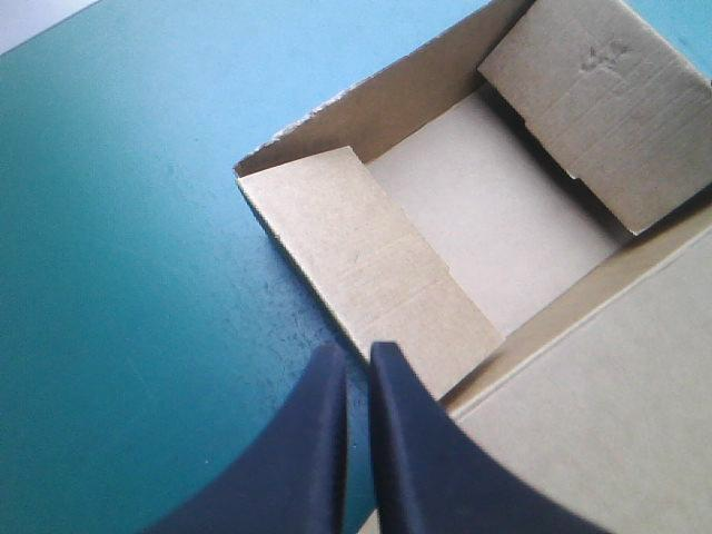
lens-to-spot at pixel 322,322 distance (centimeters) ... 41.5
the spot at pixel 606,225 distance from viewpoint (centimeters) ... 42.1
more distant: the spot at pixel 88,450 or the spot at pixel 220,118 ... spot at pixel 220,118
